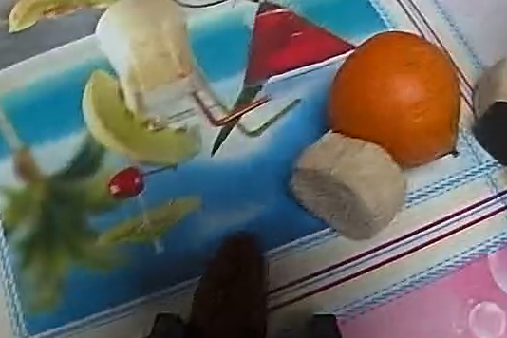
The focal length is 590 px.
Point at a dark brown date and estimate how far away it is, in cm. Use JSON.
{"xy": [230, 311], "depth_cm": 12.0}
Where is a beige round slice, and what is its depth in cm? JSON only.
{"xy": [346, 185], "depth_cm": 12.3}
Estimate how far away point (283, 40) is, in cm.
16.7
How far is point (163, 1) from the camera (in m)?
0.174
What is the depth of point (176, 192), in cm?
14.5
